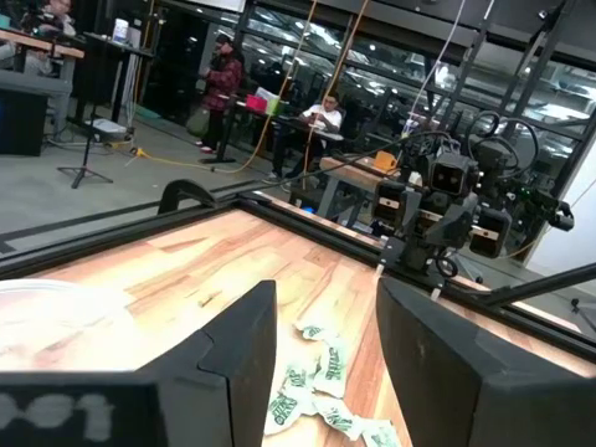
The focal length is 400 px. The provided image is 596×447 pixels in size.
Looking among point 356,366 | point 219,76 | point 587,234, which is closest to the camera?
point 356,366

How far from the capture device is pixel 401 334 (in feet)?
0.29

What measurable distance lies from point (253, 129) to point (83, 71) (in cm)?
175.6

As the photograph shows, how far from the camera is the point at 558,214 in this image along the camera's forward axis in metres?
1.86

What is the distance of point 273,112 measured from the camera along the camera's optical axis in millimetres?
4206

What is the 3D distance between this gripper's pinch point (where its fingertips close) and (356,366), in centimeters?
35.5

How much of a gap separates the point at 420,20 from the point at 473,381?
5029mm

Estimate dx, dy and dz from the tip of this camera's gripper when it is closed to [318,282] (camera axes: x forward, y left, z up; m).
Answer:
(0.503, -0.022, -0.070)

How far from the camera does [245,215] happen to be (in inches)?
32.00

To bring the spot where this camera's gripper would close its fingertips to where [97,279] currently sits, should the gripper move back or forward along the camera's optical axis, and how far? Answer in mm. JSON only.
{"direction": "forward", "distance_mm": 319}

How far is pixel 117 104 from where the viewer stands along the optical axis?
415.5 centimetres

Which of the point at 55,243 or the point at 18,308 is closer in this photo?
the point at 18,308

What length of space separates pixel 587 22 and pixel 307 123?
9.413 ft

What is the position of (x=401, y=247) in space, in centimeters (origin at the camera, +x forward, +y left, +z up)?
(77.1, -19.8, -4.7)

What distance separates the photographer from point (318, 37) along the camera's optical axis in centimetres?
438.8

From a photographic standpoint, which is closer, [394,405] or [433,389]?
[433,389]

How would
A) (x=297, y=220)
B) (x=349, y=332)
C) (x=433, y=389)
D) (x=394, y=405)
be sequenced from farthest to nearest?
(x=297, y=220)
(x=349, y=332)
(x=394, y=405)
(x=433, y=389)

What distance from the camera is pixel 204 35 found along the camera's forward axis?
4649 millimetres

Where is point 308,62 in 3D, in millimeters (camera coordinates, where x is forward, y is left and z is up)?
(4427, -114, 1766)

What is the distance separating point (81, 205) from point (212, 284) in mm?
2611

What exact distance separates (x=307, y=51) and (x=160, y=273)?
14.430 ft

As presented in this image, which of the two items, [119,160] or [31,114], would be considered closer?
[31,114]

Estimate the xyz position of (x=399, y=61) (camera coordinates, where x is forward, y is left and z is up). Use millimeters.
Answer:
(4350, -1090, 1749)

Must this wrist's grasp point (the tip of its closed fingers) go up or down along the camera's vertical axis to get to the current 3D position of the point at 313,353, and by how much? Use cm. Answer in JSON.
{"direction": "down", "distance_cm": 11.9}

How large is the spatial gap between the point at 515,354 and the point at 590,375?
2.545 ft

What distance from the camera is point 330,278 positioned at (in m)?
0.64

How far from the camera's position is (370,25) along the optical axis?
445.9 centimetres
